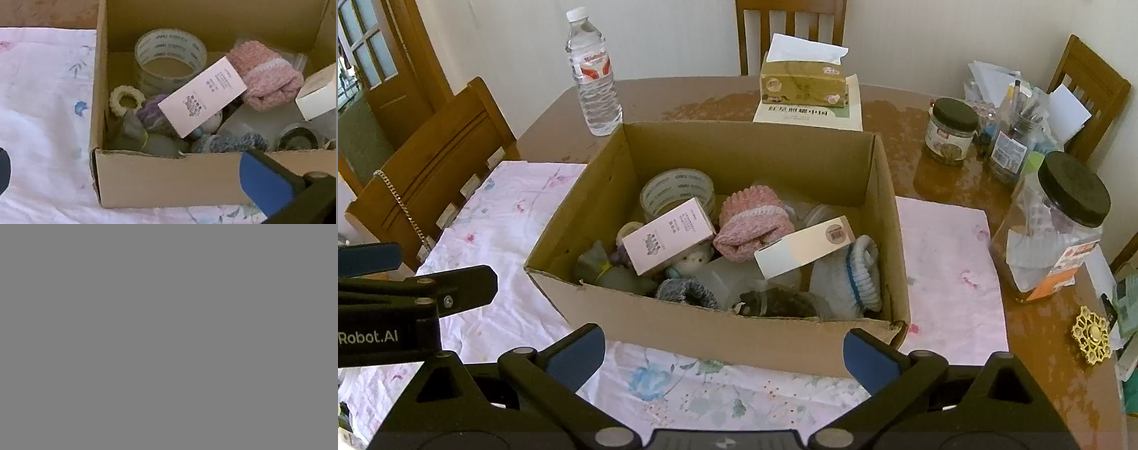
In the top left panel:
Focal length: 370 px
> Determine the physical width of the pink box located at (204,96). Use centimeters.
3.9 cm
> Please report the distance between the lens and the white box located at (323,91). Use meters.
0.290 m
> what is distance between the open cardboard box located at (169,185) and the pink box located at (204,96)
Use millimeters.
89 mm
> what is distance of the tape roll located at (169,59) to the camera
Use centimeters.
46.2 cm
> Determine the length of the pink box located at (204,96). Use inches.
3.1 in
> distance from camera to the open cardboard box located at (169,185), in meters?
0.286 m
